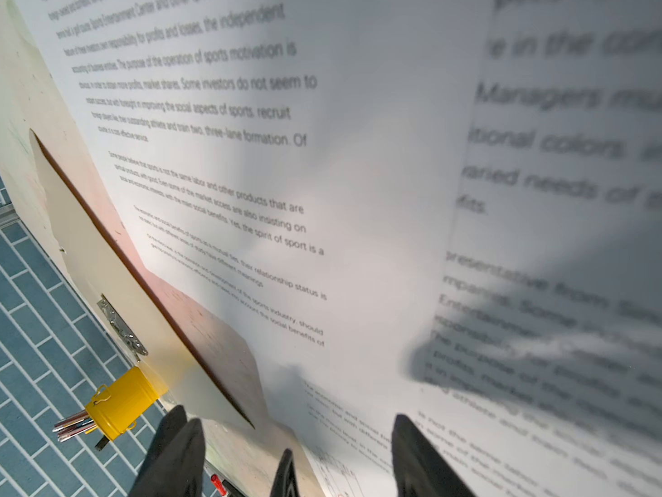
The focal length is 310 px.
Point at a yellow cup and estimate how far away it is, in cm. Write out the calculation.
Pixel: (121, 401)
Edge pixels: (109, 386), (135, 420)
Span in the image = √((135 − 109)² + (420 − 386)²) = 43 px
Physical span ≈ 8.9 cm
Depth = focal length × physical span ÷ span in the image = 310 × 8.9 ÷ 43 = 64.2 cm
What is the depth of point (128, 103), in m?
0.13
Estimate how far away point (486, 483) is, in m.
0.10
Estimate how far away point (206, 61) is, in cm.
8.8
